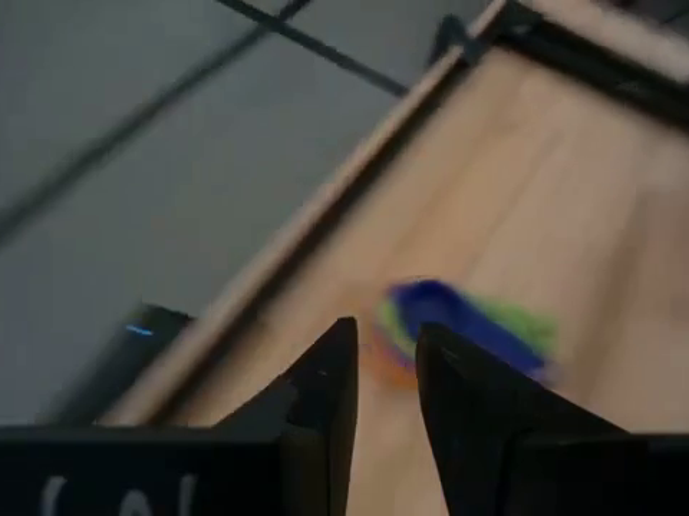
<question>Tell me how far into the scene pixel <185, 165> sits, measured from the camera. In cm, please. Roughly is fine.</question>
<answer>It's 160 cm away.</answer>
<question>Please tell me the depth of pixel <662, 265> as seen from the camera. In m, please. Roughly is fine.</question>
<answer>Approximately 0.46 m.</answer>
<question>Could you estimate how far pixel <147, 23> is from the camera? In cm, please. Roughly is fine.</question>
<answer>It's about 194 cm away.</answer>
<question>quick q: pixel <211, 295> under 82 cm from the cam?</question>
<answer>No</answer>
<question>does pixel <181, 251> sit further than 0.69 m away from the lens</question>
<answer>Yes</answer>
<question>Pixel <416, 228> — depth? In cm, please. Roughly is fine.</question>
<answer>About 47 cm.</answer>
